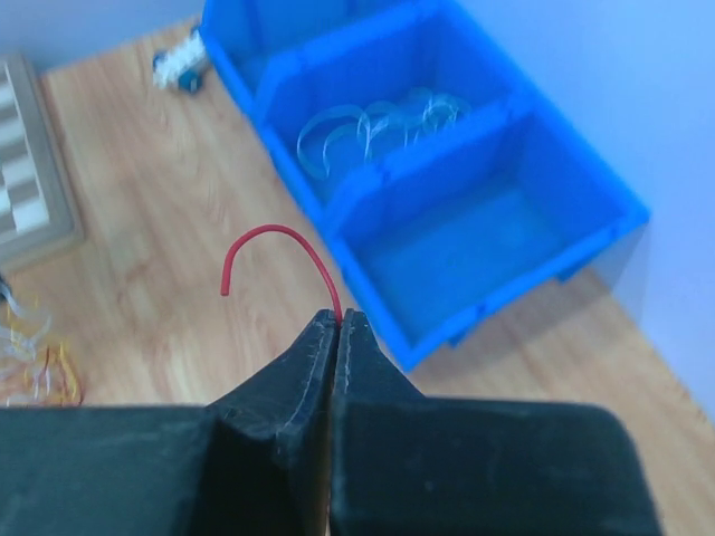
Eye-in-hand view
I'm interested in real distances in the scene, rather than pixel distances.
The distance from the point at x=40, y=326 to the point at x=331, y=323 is 47.1 cm.
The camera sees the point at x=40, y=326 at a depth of 47.9 cm.
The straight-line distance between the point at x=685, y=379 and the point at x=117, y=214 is 60.4 cm.
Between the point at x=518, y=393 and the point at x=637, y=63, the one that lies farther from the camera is the point at x=518, y=393.
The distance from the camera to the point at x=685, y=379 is 45.2 cm.
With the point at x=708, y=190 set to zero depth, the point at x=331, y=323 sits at -21.4 cm.
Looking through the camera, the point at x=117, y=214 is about 52.8 cm away.
